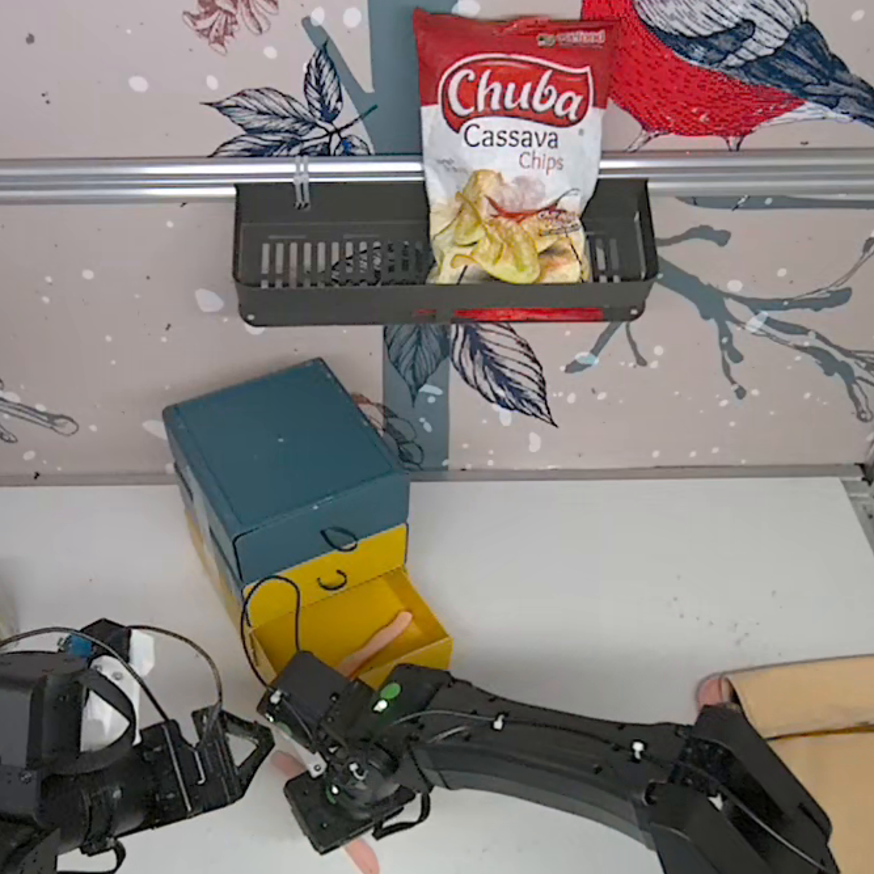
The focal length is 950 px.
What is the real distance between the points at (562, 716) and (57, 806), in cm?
31.8
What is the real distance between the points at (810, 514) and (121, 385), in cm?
87.8
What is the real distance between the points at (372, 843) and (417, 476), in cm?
53.6
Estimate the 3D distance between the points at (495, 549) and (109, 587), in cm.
46.2
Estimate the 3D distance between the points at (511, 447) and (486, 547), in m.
0.17
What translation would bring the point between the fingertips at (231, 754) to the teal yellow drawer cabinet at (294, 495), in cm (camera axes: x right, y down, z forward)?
3.2, -21.0, 17.5
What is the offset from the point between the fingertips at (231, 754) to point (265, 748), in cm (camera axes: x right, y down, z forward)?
3.1, -1.2, -4.2
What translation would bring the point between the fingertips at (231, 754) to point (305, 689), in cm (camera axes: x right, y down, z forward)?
5.8, -5.1, -1.0
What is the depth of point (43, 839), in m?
0.52
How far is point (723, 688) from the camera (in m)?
1.02
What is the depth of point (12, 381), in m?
1.18
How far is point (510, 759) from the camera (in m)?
0.60
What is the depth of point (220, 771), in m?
0.63
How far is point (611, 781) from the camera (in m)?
0.55
